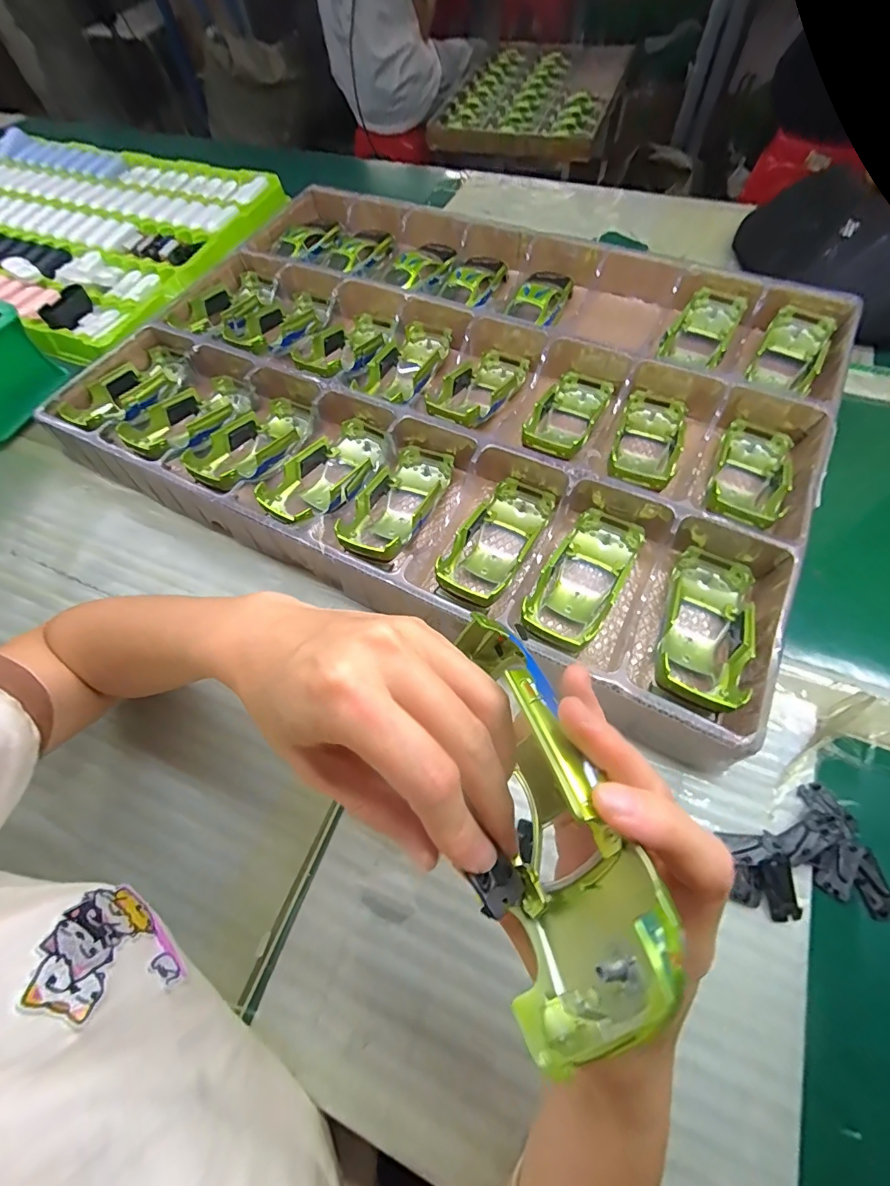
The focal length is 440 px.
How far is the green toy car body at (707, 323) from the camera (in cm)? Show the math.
Endpoints: (721, 291), (684, 365)
Physical size ≈ 8.5 cm
Size in pixels = √((721 − 684)² + (365 − 291)²) = 83 px
Depth = focal length × physical size / size in pixels = 440 × 8.5 / 83 = 45.1 cm
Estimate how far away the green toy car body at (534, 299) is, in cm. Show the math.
Endpoints: (561, 275), (529, 323)
Physical size ≈ 6.2 cm
Size in pixels = √((561 − 529)² + (323 − 275)²) = 58 px
Depth = focal length × physical size / size in pixels = 440 × 6.2 / 58 = 47.0 cm
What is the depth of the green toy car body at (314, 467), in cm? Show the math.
Endpoints: (268, 514), (383, 435)
Physical size ≈ 12.3 cm
Size in pixels = √((383 − 268)² + (514 − 435)²) = 140 px
Depth = focal length × physical size / size in pixels = 440 × 12.3 / 140 = 38.7 cm
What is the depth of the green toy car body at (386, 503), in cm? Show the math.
Endpoints: (446, 451), (362, 558)
Physical size ≈ 11.5 cm
Size in pixels = √((446 − 362)² + (558 − 451)²) = 136 px
Depth = focal length × physical size / size in pixels = 440 × 11.5 / 136 = 37.2 cm
